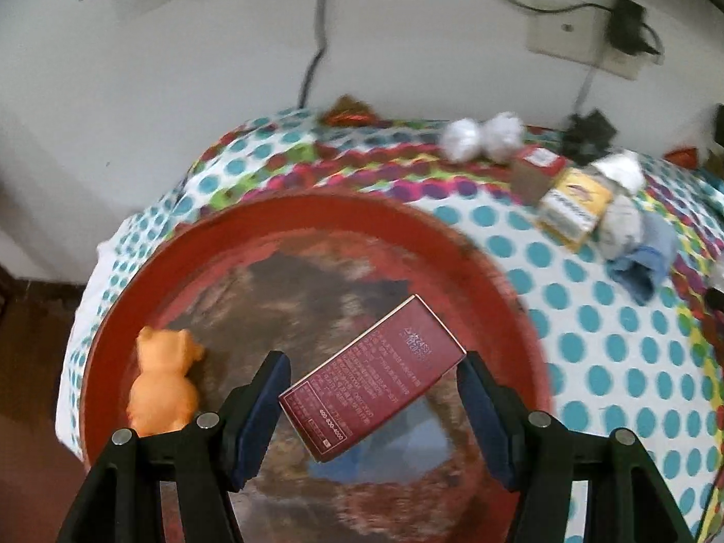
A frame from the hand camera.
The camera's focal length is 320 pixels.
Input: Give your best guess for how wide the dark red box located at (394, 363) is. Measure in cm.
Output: Around 2.9cm across.
